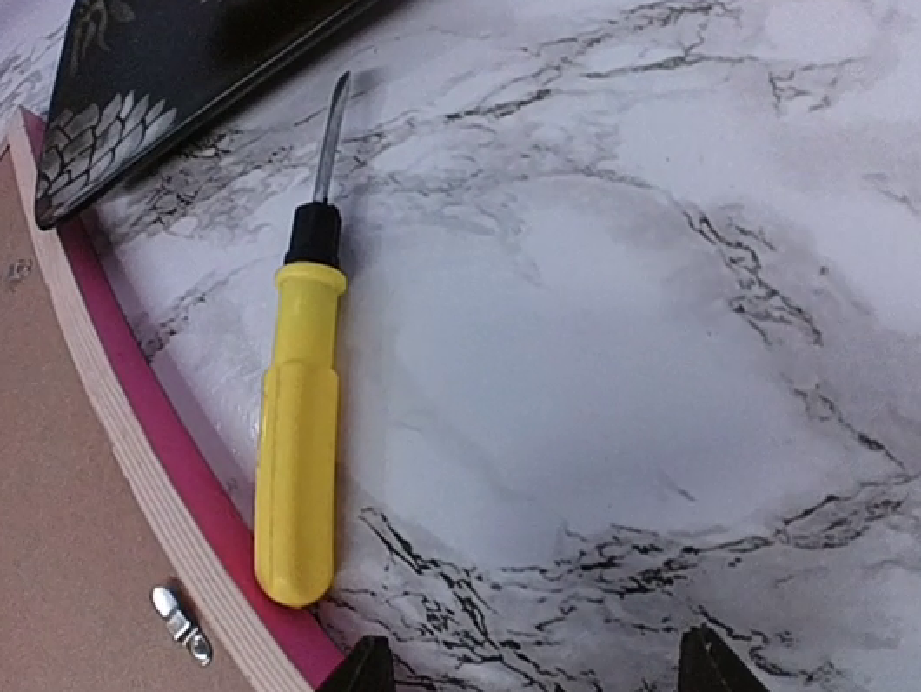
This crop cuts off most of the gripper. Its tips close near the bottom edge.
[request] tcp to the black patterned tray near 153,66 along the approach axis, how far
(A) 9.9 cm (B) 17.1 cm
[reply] B
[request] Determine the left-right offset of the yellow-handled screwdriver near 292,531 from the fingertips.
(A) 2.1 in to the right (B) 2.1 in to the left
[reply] B
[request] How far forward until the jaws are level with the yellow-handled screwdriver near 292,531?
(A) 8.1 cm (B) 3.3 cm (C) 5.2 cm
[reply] B
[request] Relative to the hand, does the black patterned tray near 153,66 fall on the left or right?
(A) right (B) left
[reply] B
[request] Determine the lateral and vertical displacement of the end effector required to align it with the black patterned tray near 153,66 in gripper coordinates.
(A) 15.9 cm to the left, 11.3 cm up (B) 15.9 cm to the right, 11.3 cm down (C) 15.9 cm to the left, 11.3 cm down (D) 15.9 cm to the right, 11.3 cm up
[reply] A
